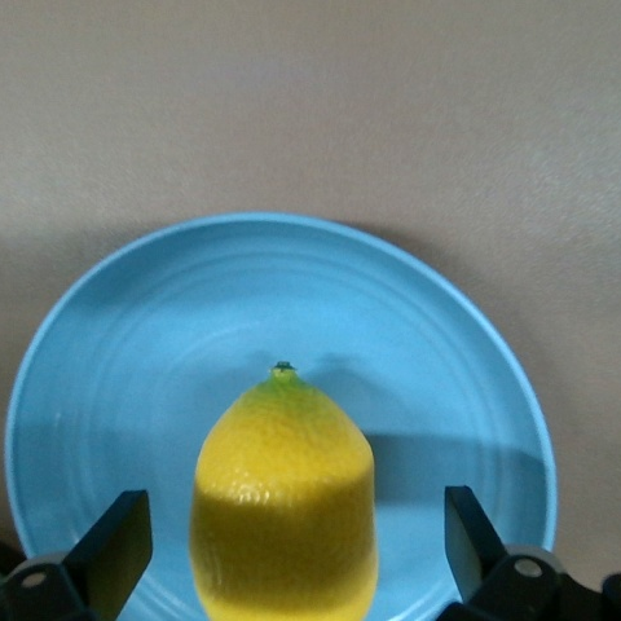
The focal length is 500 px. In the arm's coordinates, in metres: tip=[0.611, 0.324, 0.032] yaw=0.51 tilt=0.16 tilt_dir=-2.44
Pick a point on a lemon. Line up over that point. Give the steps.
Lemon: pixel (283, 500)
Where the gripper would land: (298, 494)
Offset right in the image ≈ 0.002 m
Offset up in the image ≈ 0.014 m
Image right, in the arm's axes = (cos(yaw), sin(yaw)) = (cos(0.51), sin(0.51)) = (0.873, 0.488)
Image up, in the arm's axes = (-sin(yaw), cos(yaw)) = (-0.488, 0.873)
Move = offset right * image right + offset up * image up = 0.002 * (0.873, 0.488) + 0.014 * (-0.488, 0.873) = (-0.005, 0.013) m
New position = tip + move = (0.611, 0.324) + (-0.005, 0.013) = (0.606, 0.337) m
Distance to move = sqrt((-0.005)^2 + 0.013^2) = 0.014 m
Lined up to begin with (within 0.02 m)? 0.014 < 0.02, so yes
